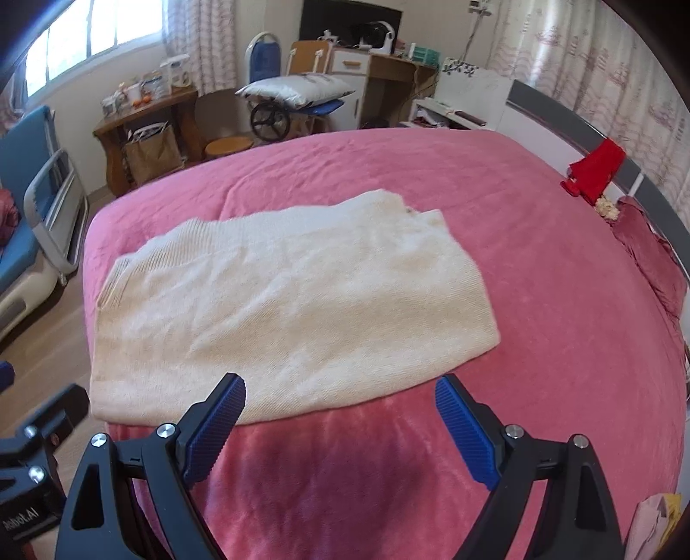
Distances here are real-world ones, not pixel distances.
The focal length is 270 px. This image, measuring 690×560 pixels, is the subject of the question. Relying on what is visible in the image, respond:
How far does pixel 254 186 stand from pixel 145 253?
0.741 ft

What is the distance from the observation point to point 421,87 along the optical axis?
1472 millimetres

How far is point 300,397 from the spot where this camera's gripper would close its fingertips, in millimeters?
106

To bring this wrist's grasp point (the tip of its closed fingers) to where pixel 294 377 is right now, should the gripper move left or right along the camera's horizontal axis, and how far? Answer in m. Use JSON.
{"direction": "left", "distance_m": 0.042}

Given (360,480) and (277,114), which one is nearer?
(360,480)

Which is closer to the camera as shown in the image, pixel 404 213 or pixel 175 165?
pixel 404 213

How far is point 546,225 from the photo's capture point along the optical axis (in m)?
0.510

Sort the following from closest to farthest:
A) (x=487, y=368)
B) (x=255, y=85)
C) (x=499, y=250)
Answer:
1. (x=487, y=368)
2. (x=499, y=250)
3. (x=255, y=85)

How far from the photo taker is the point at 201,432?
7.3 centimetres

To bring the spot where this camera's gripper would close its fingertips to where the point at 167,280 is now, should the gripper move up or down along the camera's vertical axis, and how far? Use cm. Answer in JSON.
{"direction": "up", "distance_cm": 6.2}

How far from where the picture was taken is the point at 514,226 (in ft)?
1.521

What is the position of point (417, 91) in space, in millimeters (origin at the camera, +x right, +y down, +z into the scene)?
(596, -1624, 1512)

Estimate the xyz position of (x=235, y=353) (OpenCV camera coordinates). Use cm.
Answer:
(-9.9, 4.9, 23.6)

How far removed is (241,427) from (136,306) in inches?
7.35

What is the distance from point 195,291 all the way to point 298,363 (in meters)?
0.141

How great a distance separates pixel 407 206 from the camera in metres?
0.430

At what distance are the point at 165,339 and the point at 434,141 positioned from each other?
89.3 cm

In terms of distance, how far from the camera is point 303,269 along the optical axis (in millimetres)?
274

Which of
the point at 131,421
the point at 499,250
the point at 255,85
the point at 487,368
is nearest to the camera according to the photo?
the point at 131,421

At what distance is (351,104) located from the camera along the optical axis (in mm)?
1371

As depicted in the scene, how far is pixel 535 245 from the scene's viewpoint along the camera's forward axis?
1.440ft

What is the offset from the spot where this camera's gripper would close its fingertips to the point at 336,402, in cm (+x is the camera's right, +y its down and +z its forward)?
(-0.4, 5.2, 9.5)

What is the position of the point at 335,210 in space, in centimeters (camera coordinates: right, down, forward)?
(-0.6, -12.3, 34.4)

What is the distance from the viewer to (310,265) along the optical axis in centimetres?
27.7

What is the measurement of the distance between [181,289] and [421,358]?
0.875ft

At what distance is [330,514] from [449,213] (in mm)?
482
